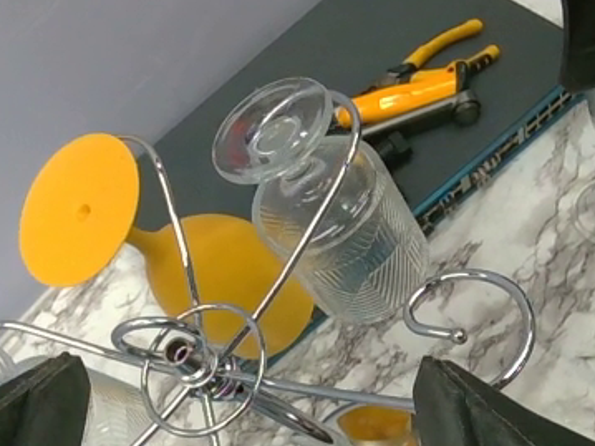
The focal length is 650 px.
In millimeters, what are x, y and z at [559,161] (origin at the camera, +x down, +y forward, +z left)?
(-55, 606, -238)

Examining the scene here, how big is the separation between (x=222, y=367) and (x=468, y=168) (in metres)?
0.39

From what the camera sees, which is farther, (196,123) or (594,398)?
(196,123)

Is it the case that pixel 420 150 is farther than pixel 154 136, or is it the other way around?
pixel 154 136

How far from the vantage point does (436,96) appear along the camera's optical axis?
0.61m

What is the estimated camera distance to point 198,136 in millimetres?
720

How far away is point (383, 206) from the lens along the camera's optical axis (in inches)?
11.68

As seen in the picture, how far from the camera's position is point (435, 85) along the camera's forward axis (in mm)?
613

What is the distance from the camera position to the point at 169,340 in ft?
0.85

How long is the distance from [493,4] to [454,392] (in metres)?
0.62

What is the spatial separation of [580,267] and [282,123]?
374mm

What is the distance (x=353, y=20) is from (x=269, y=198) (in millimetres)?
486

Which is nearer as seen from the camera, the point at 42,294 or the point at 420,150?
the point at 420,150

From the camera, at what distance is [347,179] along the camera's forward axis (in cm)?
27.6

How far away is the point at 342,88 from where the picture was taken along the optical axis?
26.73 inches

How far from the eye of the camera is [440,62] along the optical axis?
2.134 ft

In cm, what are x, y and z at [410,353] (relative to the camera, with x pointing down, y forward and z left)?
(11.5, 56.3, -9.8)
